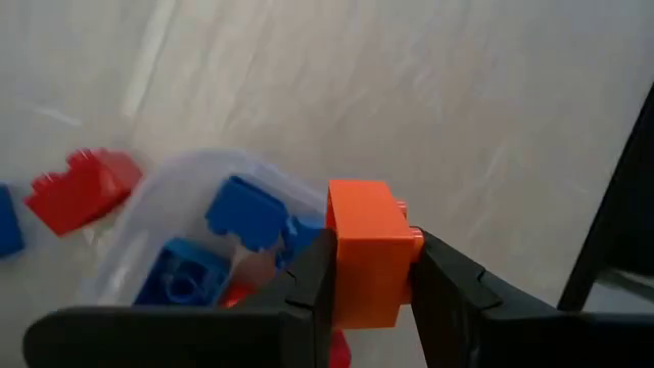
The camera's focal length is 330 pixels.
- Can you estimate how long the orange block seen at column 368, row 250 is? Spell it out.
- four centimetres
- which of the orange block seen at column 368, row 250 and the red brick seen at column 83, row 189 does the camera see from farther away
- the red brick
